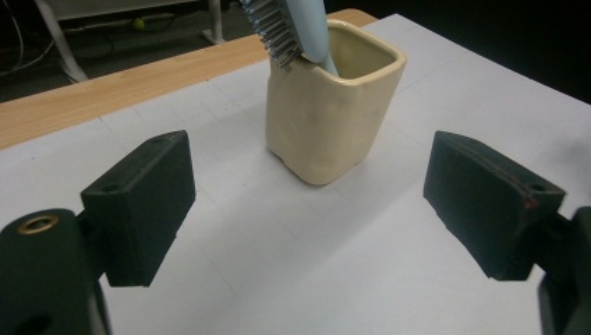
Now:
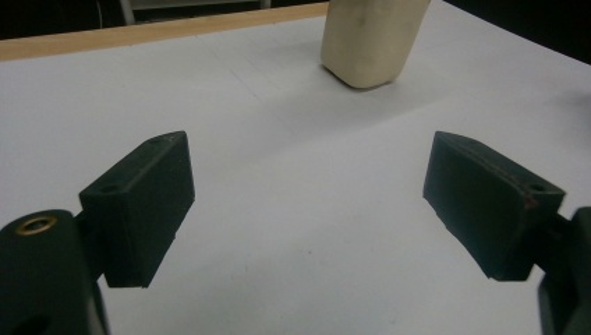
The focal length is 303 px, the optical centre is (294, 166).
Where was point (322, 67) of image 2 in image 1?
[269, 152]
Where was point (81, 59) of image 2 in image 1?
out of view
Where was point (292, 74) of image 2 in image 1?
[230, 170]
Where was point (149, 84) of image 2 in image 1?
hidden
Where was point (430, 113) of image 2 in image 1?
[407, 209]
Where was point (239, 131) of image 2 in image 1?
[154, 305]
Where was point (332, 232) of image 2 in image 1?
out of view
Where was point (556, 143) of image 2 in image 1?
hidden
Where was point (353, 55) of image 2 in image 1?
[306, 152]
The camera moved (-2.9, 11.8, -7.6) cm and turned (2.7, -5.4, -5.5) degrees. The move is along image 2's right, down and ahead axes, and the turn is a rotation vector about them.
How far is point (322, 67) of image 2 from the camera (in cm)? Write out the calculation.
Same point in image 1: (269, 152)
Lens distortion: small
Without the rotation = (269, 152) rotated by (-2.7, 5.4, 5.5) degrees = (298, 165)
Disparity in y = 165 − 67 = 98 px
Pixels from centre = 165 − 166 = -1 px
Depth = (focal length × move down − pixels from centre × move ahead) ÷ disparity = (303 × 11.8 − (-1) × (-7.6)) ÷ 98 = (3575.4 − 7.6) ÷ 98 = 3567.8 ÷ 98 = 36.4 cm
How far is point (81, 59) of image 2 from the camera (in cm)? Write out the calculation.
Same point in image 1: out of view, so can't triangulate
Depth ≈ 31.5 cm
